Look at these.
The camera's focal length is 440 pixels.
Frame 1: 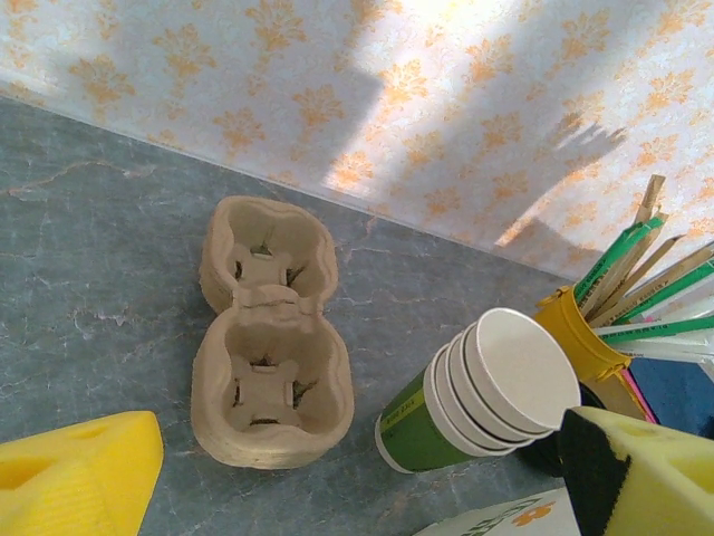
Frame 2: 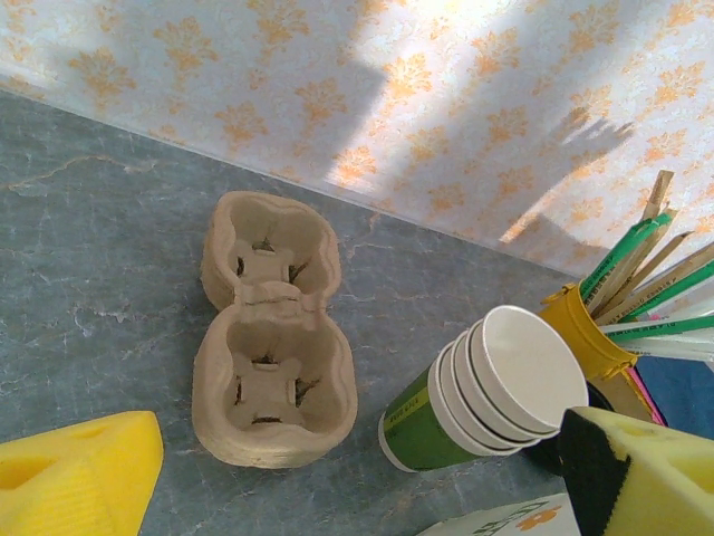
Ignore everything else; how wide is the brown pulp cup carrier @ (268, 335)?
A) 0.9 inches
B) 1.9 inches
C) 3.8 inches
C)
